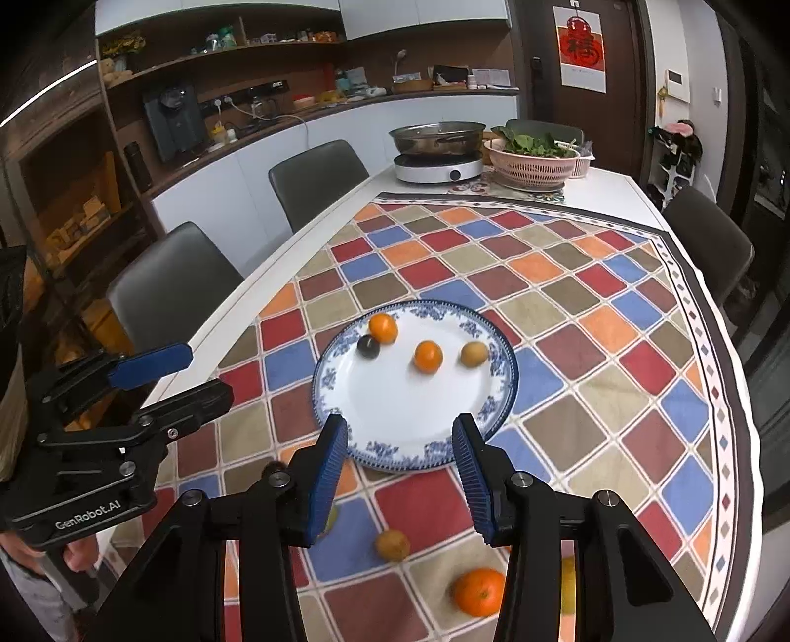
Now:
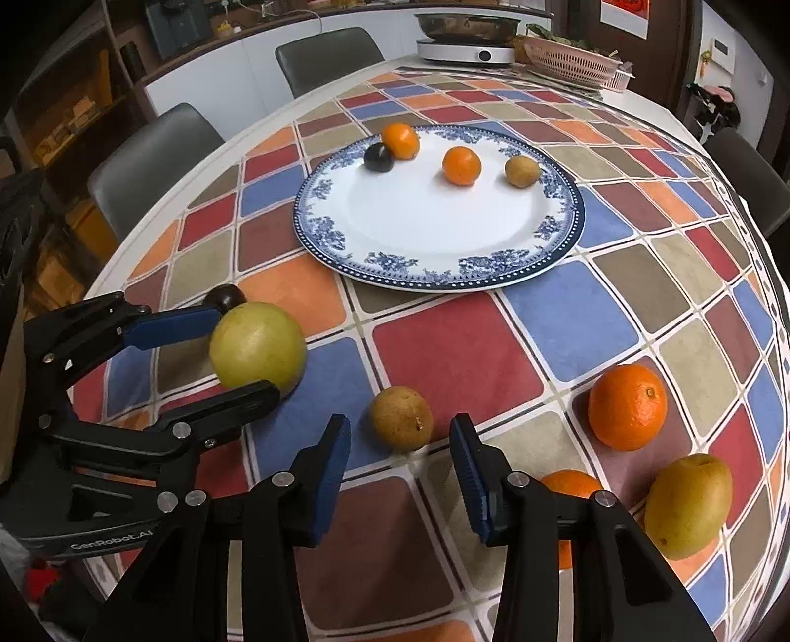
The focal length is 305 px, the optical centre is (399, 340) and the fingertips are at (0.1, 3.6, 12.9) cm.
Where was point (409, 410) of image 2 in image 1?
[397, 543]
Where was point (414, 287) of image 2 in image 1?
[396, 470]
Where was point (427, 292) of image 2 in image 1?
[404, 472]
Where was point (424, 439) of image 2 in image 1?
[406, 554]
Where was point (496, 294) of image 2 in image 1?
[450, 467]
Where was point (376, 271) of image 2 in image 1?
[373, 458]
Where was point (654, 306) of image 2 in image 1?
[569, 451]
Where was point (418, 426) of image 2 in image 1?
[401, 551]
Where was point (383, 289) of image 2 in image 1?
[378, 471]
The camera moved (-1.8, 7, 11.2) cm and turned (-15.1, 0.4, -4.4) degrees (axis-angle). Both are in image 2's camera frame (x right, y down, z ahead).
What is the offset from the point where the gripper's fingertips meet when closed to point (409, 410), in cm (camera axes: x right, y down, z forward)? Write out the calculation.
In image 1: (397, 543)
Lens distortion: too large to triangulate
Depth ≈ 11.6 cm
Right of the camera = (x − centre x) × depth / focal length = (409 − 399) × 11.6 / 305 = 0.4 cm
Down from the camera = (y − centre y) × depth / focal length = (410 − 340) × 11.6 / 305 = 2.7 cm
From the fingertips = (right, down, depth) − fingertips = (0.4, 2.7, 11.6) − (0.1, 3.6, 12.9) = (0.3, -0.9, -1.3) cm
If I closed now, would that point be between the fingertips? maybe
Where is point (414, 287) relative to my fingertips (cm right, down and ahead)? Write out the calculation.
In image 1: (396, 470)
Lens distortion: too large to triangulate
Depth ≈ 15.5 cm
Right of the camera = (x − centre x) × depth / focal length = (414 − 399) × 15.5 / 305 = 0.8 cm
Down from the camera = (y − centre y) × depth / focal length = (287 − 340) × 15.5 / 305 = -2.7 cm
From the fingertips = (right, down, depth) − fingertips = (0.8, -2.7, 15.5) − (0.1, 3.6, 12.9) = (0.7, -6.3, 2.6) cm
If I closed now, would that point be between the fingertips? no
